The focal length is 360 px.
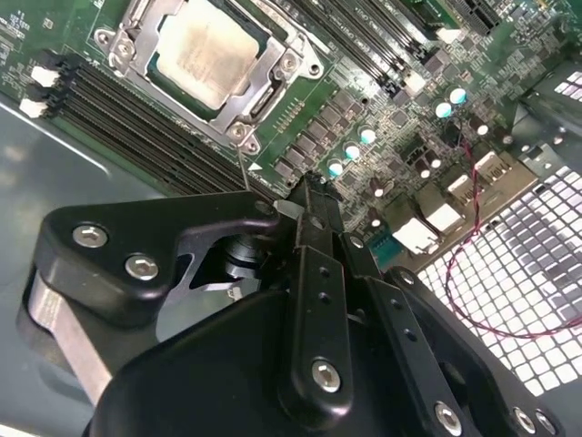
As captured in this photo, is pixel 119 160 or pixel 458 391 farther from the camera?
pixel 119 160

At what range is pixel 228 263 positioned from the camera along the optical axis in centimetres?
10.7

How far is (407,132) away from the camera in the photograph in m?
0.20

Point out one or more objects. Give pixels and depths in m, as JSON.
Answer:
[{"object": "small pale silver-beige square cpu", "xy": [205, 50], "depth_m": 0.177}, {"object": "thin silver-grey metal cpu cover", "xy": [270, 94], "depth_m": 0.192}]

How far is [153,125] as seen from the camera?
20.7 cm

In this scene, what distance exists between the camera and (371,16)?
0.17 meters

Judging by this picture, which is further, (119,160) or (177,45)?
(119,160)

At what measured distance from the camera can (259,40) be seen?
17.5 centimetres

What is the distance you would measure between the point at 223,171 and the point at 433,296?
14.9cm

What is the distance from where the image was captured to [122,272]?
66 mm

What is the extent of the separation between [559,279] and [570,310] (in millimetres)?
14

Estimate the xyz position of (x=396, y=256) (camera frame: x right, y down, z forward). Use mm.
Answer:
(70, 26, 235)

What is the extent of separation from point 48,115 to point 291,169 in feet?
0.45

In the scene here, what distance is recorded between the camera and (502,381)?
3.35 inches

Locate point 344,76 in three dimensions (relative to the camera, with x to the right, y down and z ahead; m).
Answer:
(0.029, -0.073, 0.189)

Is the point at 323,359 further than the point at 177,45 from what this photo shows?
No

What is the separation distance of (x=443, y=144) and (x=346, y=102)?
6.4cm

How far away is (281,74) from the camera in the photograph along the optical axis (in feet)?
0.61
